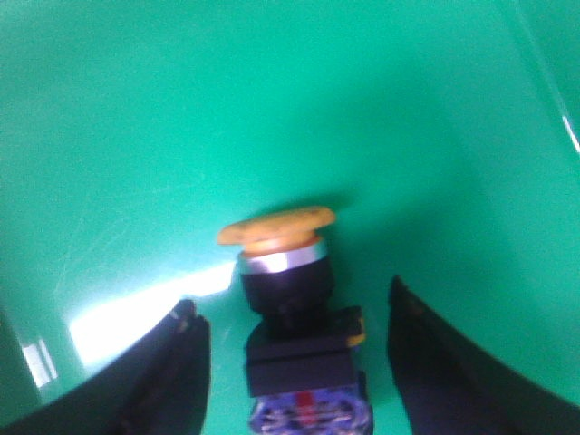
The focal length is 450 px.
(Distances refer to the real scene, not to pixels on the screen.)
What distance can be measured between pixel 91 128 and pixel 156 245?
0.145ft

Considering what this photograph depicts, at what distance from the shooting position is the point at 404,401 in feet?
0.334

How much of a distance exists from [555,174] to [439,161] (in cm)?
3.5

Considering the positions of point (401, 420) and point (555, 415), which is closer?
point (555, 415)

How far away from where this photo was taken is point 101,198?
0.146 meters

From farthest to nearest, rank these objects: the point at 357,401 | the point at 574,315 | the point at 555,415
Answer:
the point at 574,315 → the point at 357,401 → the point at 555,415

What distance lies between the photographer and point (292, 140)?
0.459 ft

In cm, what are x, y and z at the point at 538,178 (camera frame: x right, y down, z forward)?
(7.7, -0.9, 13.7)

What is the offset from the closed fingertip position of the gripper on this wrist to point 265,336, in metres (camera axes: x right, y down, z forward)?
(-0.009, 0.002, 0.002)

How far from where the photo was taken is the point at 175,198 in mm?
143

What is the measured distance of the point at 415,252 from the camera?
0.451 ft

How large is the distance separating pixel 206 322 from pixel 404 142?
0.260ft

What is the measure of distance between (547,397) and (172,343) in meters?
0.066

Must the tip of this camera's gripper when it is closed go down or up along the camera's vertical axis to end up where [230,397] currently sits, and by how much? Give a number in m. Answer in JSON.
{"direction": "down", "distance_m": 0.027}

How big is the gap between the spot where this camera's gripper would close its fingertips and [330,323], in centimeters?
1.0

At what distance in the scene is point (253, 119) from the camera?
0.141 meters

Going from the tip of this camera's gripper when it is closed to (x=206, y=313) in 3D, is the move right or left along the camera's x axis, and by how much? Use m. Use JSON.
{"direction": "left", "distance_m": 0.028}

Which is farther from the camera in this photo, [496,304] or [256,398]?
[496,304]

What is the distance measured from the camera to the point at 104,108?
0.146 m

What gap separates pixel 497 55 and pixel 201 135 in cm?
9.5

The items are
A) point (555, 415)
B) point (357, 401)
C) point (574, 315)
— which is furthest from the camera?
point (574, 315)

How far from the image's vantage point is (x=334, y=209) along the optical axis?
138 mm

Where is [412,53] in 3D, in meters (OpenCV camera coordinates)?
(0.039, -0.048, 0.139)

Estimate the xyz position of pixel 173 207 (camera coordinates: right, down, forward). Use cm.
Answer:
(-3.6, 0.0, 14.3)

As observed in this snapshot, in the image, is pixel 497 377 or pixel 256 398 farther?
pixel 256 398

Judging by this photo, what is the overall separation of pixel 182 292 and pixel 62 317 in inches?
1.63

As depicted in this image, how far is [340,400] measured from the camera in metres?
0.112
